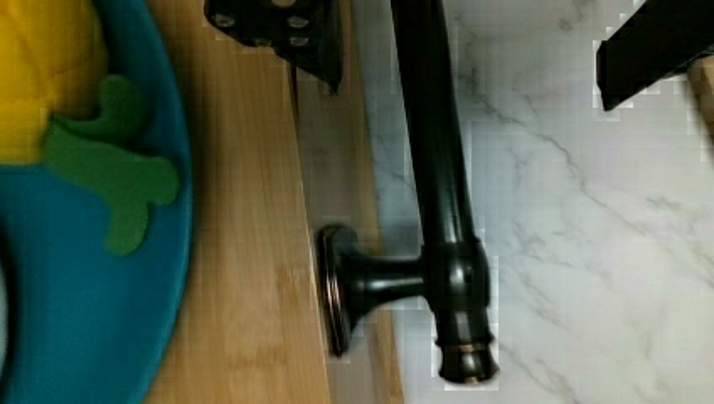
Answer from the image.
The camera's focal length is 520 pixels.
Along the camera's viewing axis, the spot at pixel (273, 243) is 7 inches out.
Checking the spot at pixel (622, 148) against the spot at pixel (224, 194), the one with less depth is the spot at pixel (224, 194).
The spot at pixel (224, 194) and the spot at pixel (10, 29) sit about 3 inches from each other.
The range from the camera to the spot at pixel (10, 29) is 5 inches.
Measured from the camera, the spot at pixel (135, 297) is 7 inches away.
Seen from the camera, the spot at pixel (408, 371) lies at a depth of 12 inches.
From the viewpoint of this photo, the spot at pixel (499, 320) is 11 inches away.
